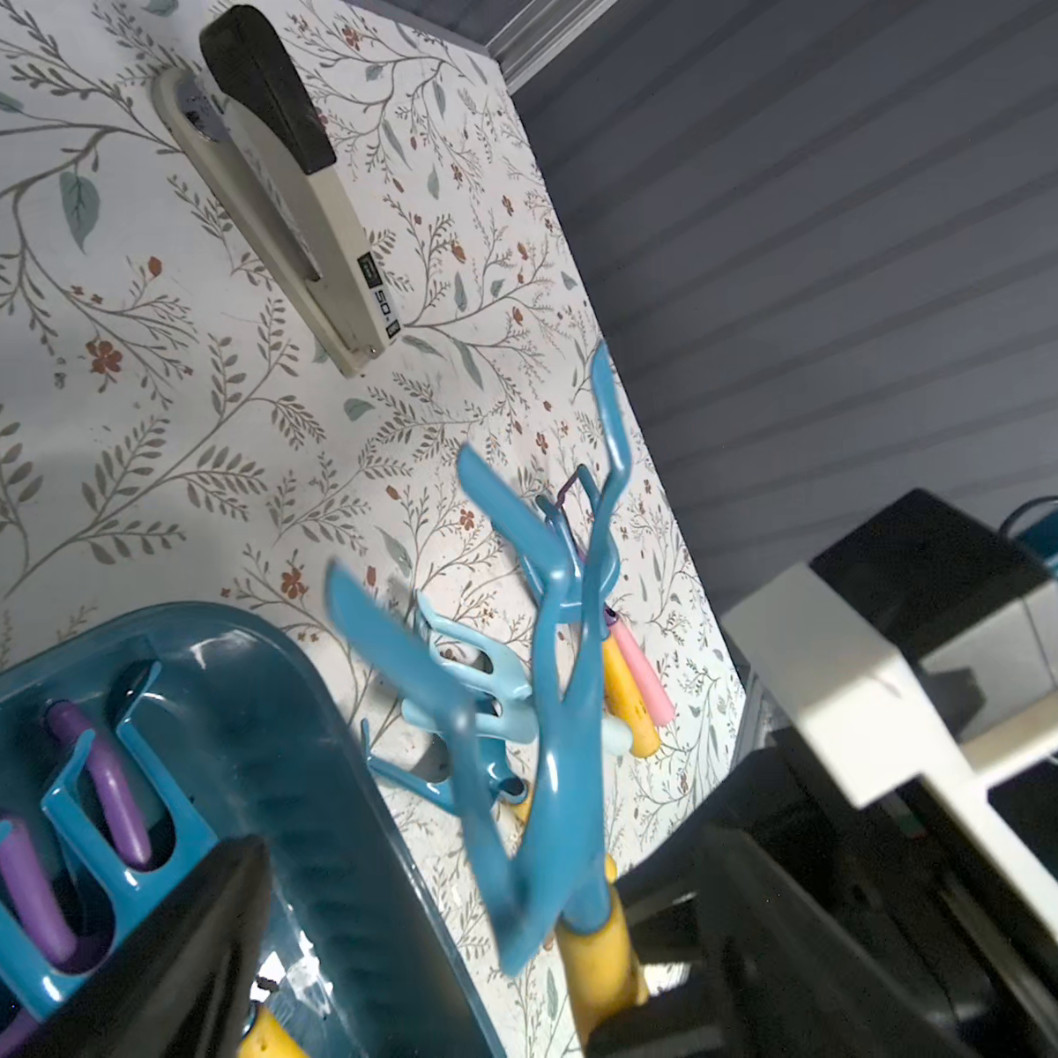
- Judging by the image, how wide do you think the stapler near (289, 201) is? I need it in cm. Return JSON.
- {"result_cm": 5.8}
